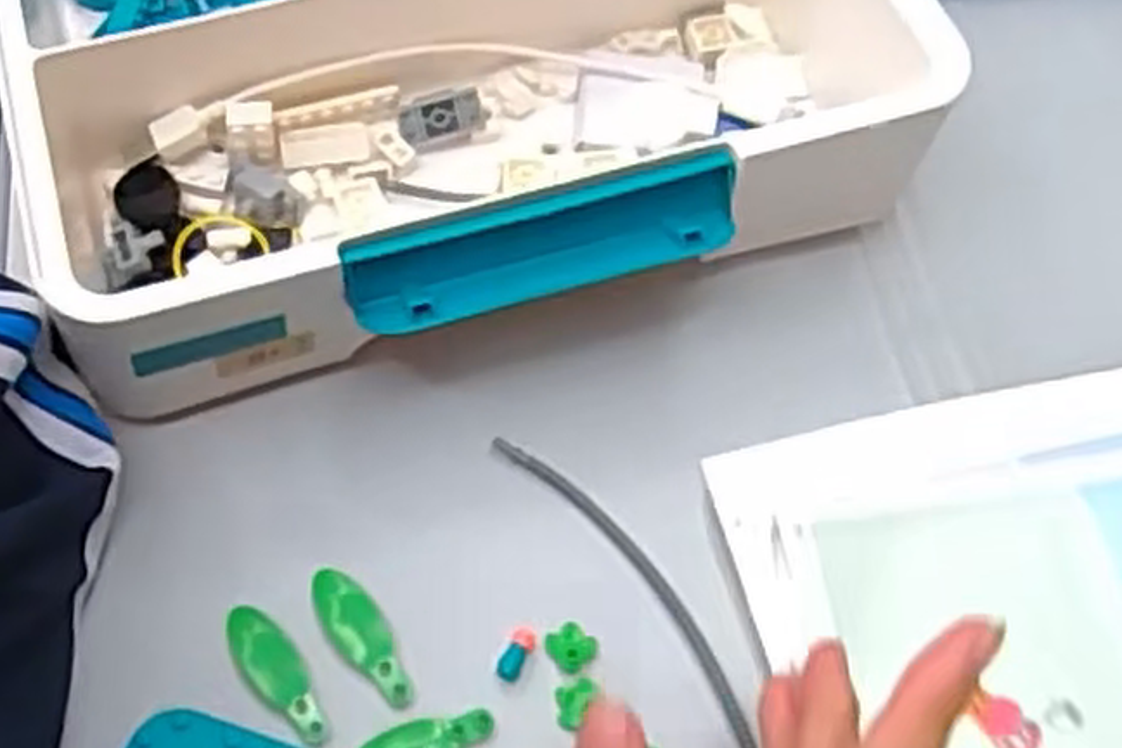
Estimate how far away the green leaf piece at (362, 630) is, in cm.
39.3
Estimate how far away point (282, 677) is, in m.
0.381
